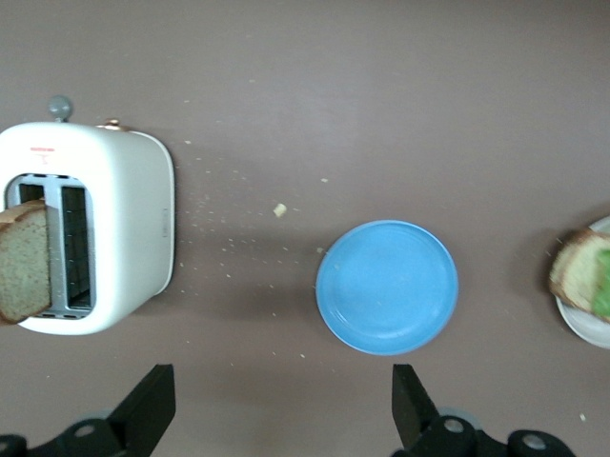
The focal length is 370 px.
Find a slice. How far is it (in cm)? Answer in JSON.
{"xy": [24, 242], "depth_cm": 34.4}
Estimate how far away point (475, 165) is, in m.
0.51
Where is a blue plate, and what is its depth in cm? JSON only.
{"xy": [386, 286], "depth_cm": 54.2}
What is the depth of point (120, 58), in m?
0.49
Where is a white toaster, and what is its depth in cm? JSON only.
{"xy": [102, 178], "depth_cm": 36.2}
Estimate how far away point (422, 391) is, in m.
0.13
